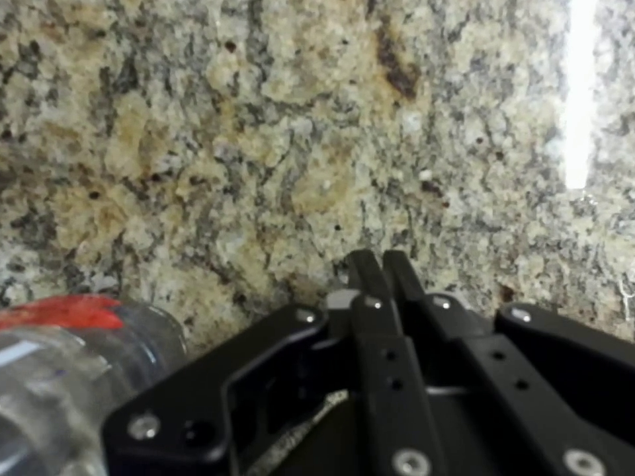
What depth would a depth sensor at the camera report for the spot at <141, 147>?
17.5 centimetres

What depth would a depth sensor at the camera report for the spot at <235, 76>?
18.0 centimetres

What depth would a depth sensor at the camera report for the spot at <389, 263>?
16.8 centimetres

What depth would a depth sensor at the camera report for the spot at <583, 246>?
20.4 centimetres

